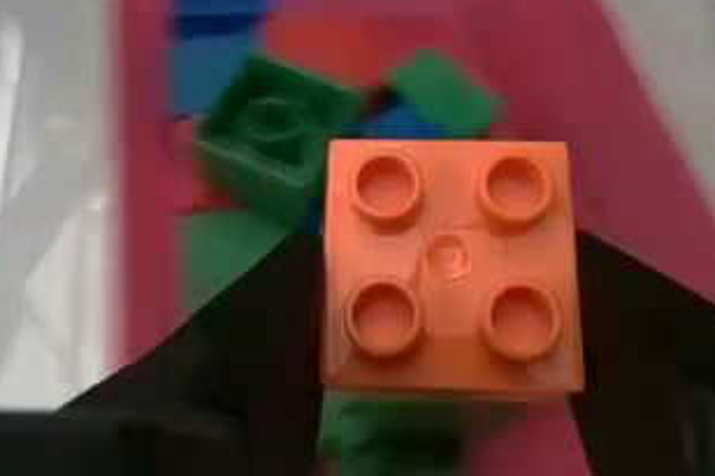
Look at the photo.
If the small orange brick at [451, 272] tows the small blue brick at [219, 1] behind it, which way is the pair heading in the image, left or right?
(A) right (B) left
A
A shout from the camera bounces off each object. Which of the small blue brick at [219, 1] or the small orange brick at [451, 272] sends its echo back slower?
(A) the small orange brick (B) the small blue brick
B
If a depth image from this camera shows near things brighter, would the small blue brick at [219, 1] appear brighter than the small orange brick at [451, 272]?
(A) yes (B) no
B
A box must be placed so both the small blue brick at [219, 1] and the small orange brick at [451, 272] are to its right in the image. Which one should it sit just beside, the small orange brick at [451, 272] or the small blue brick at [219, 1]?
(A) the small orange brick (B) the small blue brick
B
